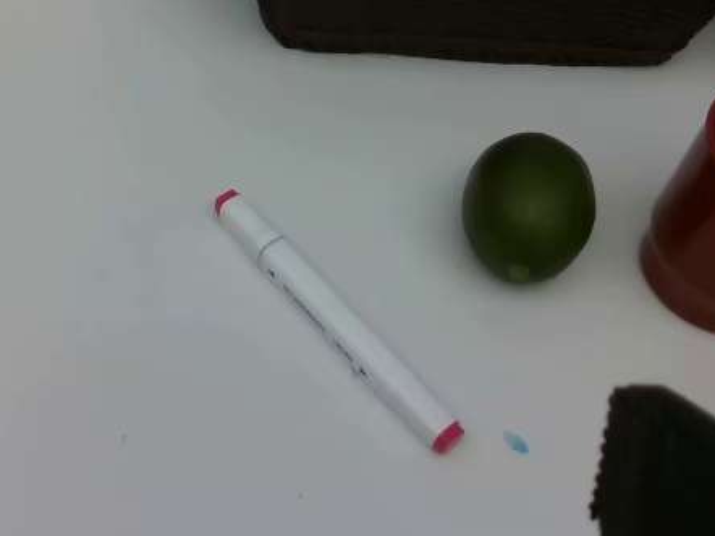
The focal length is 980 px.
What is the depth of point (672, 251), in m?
0.449
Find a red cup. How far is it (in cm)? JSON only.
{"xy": [702, 243], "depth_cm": 42.6}
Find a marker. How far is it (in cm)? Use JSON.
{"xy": [393, 381], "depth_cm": 42.5}
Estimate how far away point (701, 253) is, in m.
0.431
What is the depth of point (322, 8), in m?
0.528
